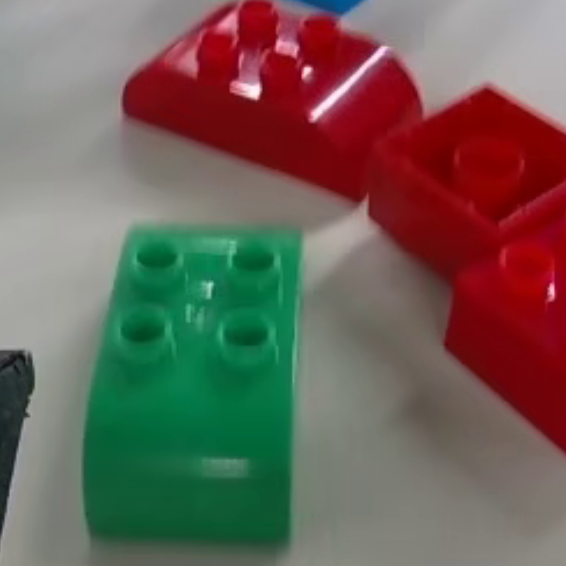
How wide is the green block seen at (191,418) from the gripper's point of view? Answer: 0.032m.
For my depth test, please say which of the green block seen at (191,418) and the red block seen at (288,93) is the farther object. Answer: The red block.
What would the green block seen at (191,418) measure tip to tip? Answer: 0.056m.
